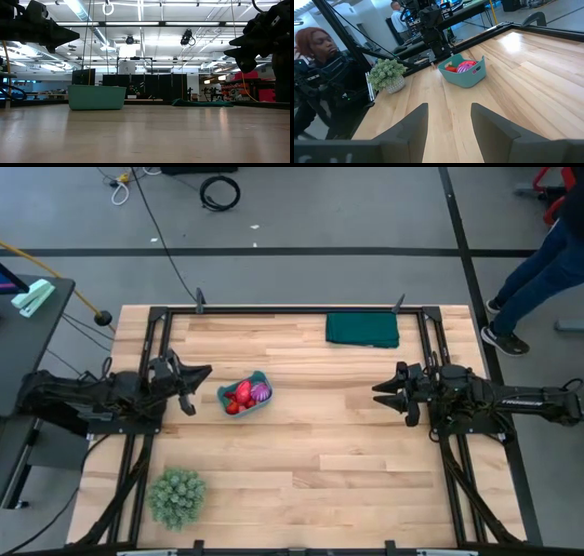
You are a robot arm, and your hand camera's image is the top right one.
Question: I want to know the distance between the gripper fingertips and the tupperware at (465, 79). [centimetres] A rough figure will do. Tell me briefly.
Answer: Approximately 30 centimeters.

